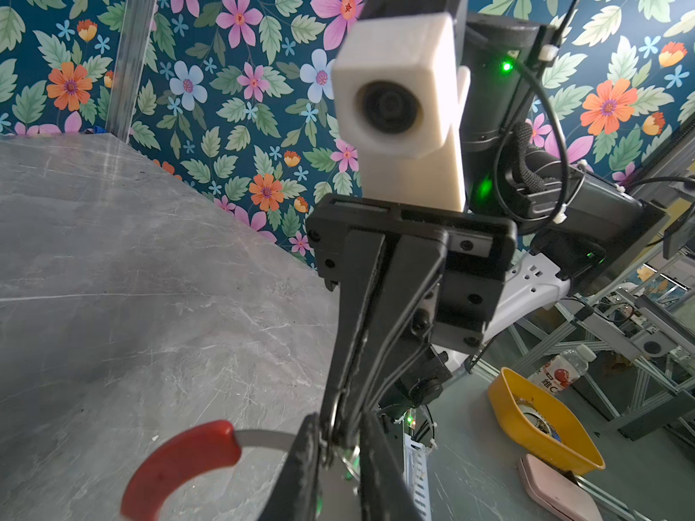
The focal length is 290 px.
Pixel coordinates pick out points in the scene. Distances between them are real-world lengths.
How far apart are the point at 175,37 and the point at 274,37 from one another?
0.217 meters

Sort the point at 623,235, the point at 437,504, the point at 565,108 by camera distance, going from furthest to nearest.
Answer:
the point at 565,108 → the point at 437,504 → the point at 623,235

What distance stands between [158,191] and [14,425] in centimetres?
44.6

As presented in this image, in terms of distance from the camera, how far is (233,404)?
0.364 meters

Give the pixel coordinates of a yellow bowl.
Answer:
(542, 429)

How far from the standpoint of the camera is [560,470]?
0.623 meters

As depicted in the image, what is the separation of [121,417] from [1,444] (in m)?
0.081

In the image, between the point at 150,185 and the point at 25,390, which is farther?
the point at 150,185

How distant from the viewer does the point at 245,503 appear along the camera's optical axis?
0.980ft

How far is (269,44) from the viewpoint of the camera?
0.591 metres

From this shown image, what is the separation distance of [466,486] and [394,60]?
0.582m

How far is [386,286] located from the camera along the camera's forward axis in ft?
0.400

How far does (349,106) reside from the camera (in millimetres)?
93

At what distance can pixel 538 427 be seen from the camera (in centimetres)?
70.4

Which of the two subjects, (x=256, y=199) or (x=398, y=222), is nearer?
(x=398, y=222)

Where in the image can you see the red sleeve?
[180, 469]

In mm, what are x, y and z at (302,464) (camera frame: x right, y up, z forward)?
(-11, -45, 68)

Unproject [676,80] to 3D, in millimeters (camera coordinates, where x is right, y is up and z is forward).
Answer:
(570, 292, 521)

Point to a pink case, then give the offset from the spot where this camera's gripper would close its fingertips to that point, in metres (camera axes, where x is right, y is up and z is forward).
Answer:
[560,491], offset (0.400, -0.350, 0.451)

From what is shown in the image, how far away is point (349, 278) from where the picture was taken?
0.420 feet
